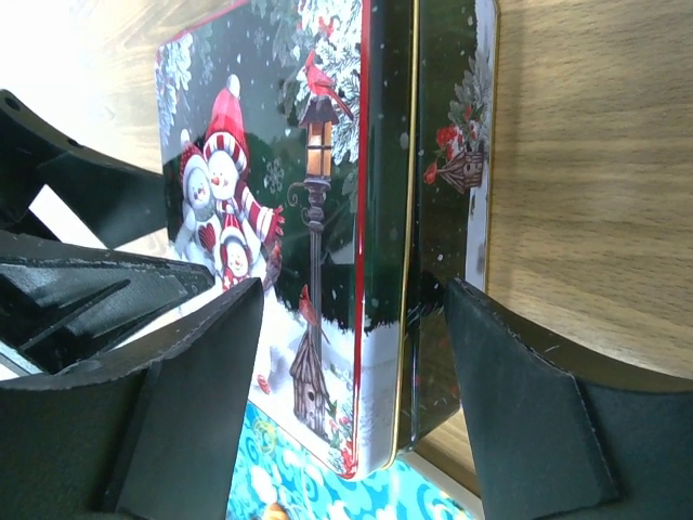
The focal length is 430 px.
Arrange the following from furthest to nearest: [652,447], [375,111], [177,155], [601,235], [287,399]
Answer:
[177,155] → [287,399] → [601,235] → [375,111] → [652,447]

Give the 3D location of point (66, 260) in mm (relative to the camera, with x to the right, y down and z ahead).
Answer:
(-114, -1, 167)

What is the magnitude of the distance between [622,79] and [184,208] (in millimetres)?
195

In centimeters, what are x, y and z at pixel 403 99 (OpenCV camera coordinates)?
(1.4, -4.3, 11.2)

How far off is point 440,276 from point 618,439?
0.086m

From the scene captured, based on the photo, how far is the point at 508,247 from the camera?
0.156 m

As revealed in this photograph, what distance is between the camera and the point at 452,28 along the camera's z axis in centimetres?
12.0

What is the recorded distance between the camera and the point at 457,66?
12.3 centimetres

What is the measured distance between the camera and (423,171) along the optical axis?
4.81 inches

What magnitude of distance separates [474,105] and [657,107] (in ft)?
0.161

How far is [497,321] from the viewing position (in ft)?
0.326

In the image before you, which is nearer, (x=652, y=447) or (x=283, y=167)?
(x=652, y=447)

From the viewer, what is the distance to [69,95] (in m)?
0.640

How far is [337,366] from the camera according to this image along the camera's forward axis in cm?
14.0

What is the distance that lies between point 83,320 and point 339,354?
125 mm

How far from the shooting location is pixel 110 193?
0.245 meters

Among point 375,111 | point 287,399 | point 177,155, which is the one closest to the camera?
point 375,111

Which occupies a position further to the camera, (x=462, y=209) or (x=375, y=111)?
(x=462, y=209)

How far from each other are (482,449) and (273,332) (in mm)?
91

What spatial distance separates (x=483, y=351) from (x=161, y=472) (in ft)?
0.250

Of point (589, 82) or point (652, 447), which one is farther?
point (589, 82)

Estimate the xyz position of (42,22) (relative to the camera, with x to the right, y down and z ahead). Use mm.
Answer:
(-448, -350, 610)

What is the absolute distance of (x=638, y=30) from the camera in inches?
4.55
